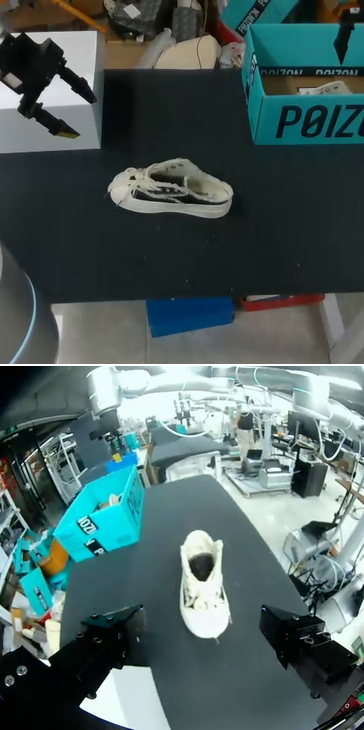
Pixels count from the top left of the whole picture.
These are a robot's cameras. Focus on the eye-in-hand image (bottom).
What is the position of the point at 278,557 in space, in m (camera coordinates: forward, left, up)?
(1.092, -0.752, -0.065)

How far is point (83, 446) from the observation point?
1.23 metres

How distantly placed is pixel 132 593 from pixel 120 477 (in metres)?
0.59

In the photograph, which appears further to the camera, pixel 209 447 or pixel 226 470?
pixel 226 470

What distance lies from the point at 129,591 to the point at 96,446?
1682mm

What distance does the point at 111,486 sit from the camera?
736 millimetres

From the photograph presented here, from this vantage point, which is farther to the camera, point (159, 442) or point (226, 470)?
point (226, 470)

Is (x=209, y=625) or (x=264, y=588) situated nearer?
(x=209, y=625)

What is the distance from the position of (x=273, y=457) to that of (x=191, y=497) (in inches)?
74.13

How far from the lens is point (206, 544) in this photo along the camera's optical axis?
0.40 metres

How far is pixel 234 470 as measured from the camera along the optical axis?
2.25 metres

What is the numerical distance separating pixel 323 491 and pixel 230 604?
2.80 metres

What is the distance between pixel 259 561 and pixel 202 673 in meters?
0.31

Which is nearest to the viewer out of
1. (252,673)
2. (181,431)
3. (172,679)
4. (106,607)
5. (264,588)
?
(252,673)

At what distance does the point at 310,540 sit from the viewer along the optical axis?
0.86 m

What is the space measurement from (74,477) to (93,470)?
7.234 feet

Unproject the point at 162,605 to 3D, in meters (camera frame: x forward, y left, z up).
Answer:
(0.359, 0.048, -0.135)

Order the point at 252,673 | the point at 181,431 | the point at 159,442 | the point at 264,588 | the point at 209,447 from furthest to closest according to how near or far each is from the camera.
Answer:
the point at 181,431, the point at 159,442, the point at 209,447, the point at 264,588, the point at 252,673

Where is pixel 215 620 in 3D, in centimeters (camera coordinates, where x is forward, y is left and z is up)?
(26.9, -6.0, -13.3)

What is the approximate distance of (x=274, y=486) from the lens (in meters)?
1.73

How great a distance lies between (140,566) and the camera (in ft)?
1.49

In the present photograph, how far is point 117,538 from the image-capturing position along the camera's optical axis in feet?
1.62

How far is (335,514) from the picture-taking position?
82.3 centimetres
